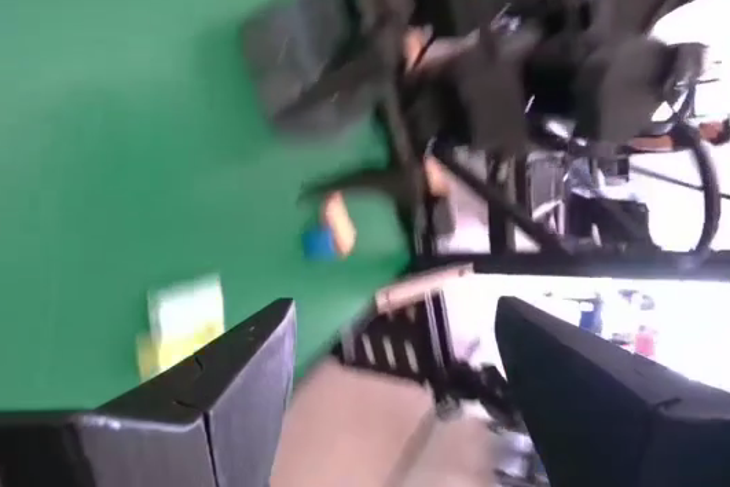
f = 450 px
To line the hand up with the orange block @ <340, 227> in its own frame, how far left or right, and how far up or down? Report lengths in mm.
25 mm to the left, then 114 mm down.
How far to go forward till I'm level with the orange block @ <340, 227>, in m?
0.428 m.
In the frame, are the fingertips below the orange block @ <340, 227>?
Yes.
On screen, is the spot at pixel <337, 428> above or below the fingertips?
Below.
